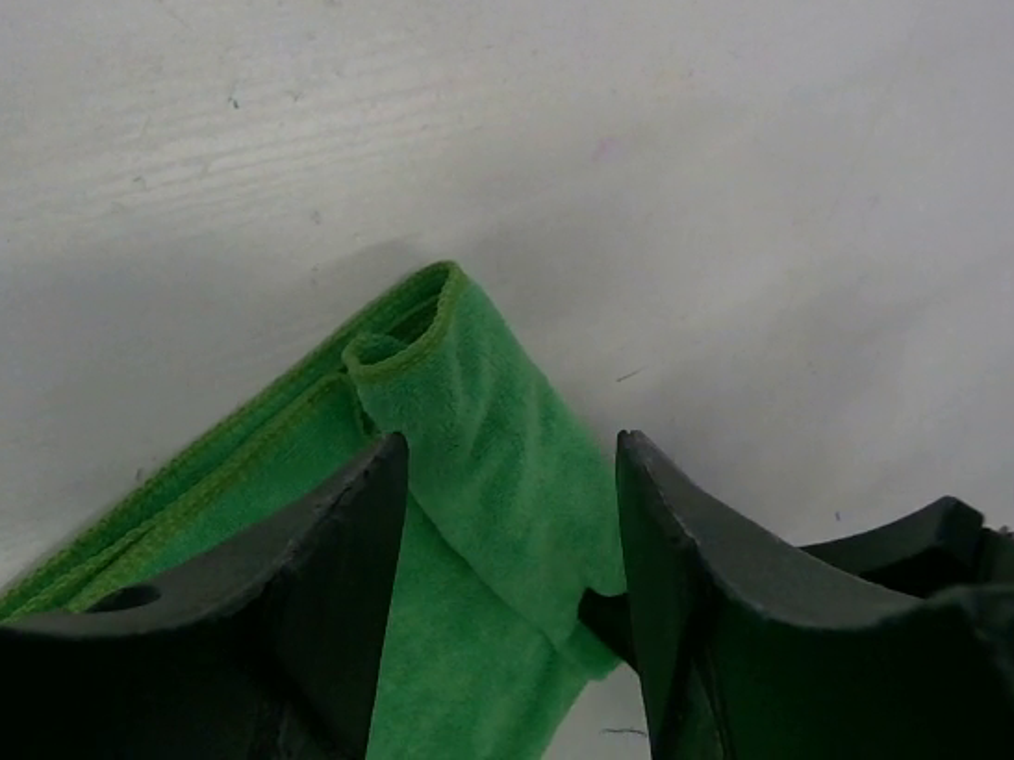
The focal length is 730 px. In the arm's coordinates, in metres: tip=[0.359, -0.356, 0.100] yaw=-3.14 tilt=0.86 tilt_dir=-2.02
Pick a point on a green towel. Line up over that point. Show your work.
Green towel: at (490, 658)
Going straight down, the gripper lands at: (442, 401)
Error right in the picture ≈ 0.028 m
Error up in the picture ≈ -0.095 m
Picture right, in the arm's axes = (cos(yaw), sin(yaw)) = (cos(-3.14), sin(-3.14)) = (-1.000, -0.002)
Picture up, in the arm's axes = (-sin(yaw), cos(yaw)) = (0.002, -1.000)
Move = error right · picture right + error up · picture up = 0.028 · (-1.000, -0.002) + (-0.095) · (0.002, -1.000) = (-0.028, 0.095) m
Target = tip + move = (0.359, -0.356) + (-0.028, 0.095) = (0.331, -0.261) m
Distance to move = √((-0.028)² + 0.095²) = 0.099 m
Already lined up (within 0.02 m)? 0.099 ≥ 0.02, so no
